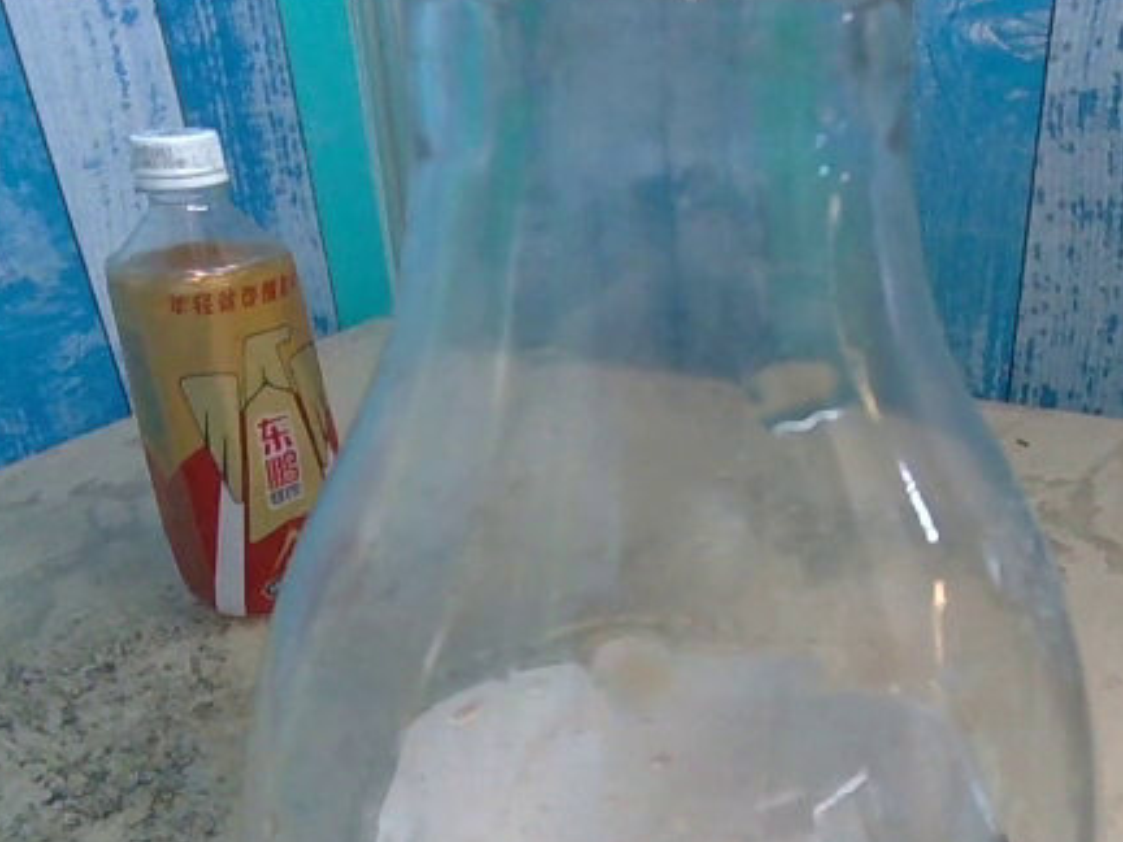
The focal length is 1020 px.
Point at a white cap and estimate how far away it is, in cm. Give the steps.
Position in the image: (170, 159)
Endpoints: (134, 162), (222, 157)
Size in the image = √((222 - 134)² + (162 - 157)²) = 88 px
Real size ≈ 2.9 cm
Depth = focal length × real size / size in the image = 1020 × 2.9 / 88 = 33.6 cm
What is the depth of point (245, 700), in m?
0.37
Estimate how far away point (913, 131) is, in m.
0.62
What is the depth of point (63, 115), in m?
0.57
